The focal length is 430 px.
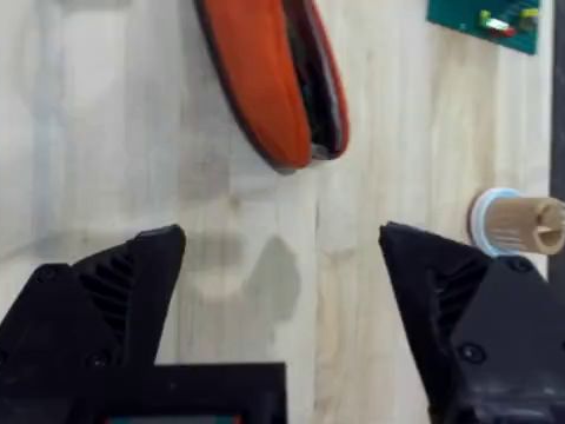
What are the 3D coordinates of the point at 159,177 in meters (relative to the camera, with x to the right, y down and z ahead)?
(-0.107, -0.030, 0.375)

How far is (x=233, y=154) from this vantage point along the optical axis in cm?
39.7

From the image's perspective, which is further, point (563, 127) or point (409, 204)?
point (563, 127)

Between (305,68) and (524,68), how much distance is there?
1.097 feet

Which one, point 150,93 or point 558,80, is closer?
point 150,93

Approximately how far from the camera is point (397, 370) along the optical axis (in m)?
0.47

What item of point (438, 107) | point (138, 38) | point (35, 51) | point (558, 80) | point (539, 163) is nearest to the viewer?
point (35, 51)

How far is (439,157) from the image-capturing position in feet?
1.57

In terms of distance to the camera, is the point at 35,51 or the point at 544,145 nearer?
the point at 35,51

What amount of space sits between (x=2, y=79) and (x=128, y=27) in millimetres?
107

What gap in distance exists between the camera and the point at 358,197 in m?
0.44

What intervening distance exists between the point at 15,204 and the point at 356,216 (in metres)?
0.30

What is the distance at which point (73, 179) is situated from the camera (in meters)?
0.35

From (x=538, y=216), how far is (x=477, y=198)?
7.9 centimetres

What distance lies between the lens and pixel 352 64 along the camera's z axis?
0.44 metres

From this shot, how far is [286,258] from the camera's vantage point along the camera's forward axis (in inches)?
16.44

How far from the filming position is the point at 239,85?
1.163 ft

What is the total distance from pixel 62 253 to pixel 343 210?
0.26 m

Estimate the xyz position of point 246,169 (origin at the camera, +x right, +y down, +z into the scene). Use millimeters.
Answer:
(-33, -40, 401)

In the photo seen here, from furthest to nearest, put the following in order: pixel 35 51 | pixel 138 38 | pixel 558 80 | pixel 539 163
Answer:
pixel 558 80 → pixel 539 163 → pixel 138 38 → pixel 35 51

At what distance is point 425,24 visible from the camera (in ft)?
1.53

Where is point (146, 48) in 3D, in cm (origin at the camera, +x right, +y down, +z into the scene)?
(-11.7, -14.1, 36.8)

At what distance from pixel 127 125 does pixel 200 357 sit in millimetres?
215
